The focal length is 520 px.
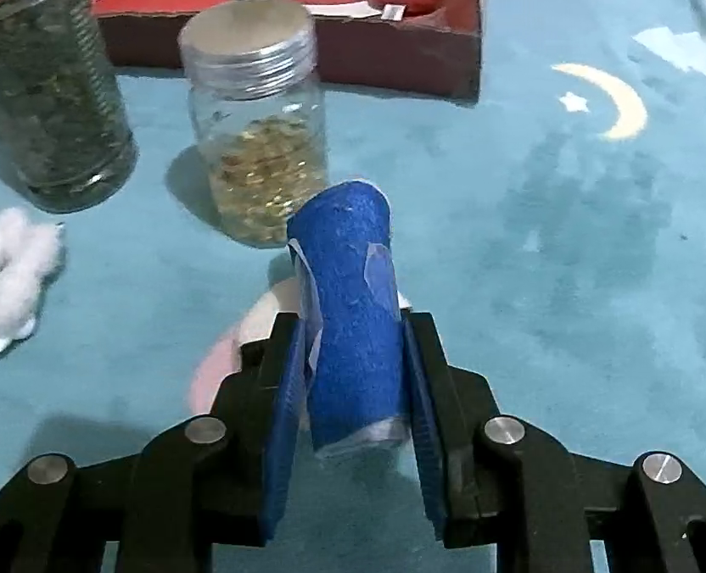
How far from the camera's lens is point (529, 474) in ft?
0.23

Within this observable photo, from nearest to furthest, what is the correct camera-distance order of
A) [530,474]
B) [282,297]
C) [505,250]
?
[530,474]
[282,297]
[505,250]

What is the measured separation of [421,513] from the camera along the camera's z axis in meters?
0.13

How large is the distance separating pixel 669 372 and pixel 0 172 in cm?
29.5

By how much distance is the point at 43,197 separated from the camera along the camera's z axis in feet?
0.62

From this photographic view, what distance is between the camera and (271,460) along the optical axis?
78mm

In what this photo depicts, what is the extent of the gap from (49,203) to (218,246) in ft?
0.27

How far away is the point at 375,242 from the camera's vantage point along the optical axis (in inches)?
5.15

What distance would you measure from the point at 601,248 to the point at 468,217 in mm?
53

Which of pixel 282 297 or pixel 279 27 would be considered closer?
pixel 279 27

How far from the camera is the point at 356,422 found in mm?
106

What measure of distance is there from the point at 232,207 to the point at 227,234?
0.02m

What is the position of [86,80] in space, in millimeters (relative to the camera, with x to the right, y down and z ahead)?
(-98, -72, 163)

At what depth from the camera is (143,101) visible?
236mm

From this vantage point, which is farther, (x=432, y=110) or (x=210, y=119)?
(x=432, y=110)

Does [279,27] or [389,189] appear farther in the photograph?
[389,189]

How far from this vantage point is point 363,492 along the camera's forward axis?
0.452ft

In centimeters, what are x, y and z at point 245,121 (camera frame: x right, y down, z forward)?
(-3.1, -4.7, 14.4)

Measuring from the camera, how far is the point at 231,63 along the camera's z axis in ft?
0.42

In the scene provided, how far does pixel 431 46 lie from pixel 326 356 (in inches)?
5.93

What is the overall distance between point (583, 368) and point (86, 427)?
0.515 ft

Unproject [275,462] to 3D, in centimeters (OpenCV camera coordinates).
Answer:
(-1.2, 2.8, 8.0)

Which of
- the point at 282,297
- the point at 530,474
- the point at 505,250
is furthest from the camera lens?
the point at 505,250
